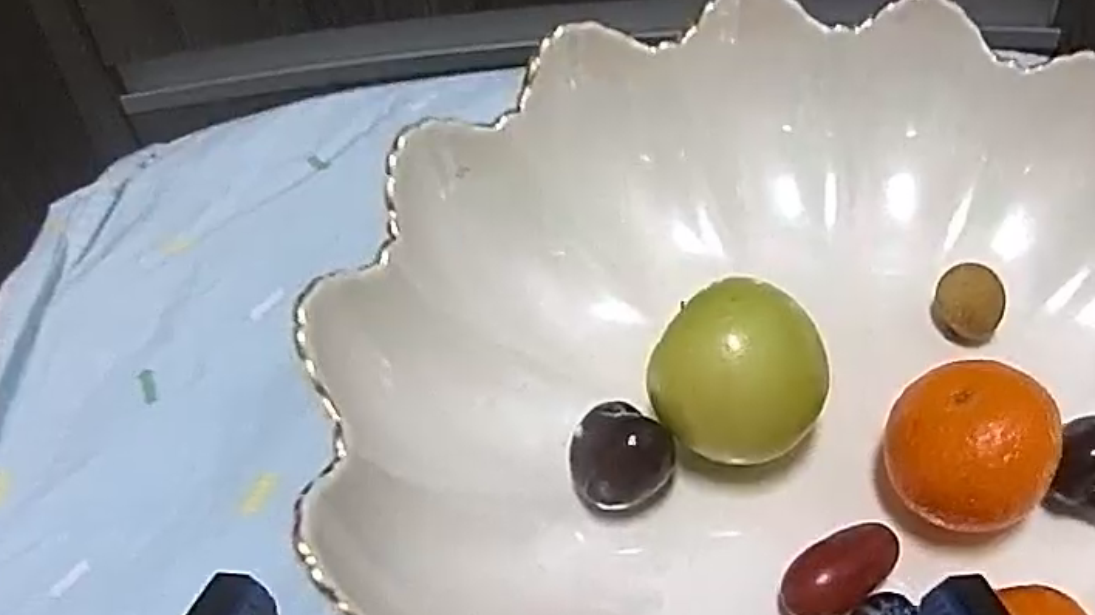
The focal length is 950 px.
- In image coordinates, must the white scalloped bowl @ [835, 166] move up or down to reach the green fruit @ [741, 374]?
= down
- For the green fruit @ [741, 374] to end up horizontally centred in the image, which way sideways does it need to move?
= left
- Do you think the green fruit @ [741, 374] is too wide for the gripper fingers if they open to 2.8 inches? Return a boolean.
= False
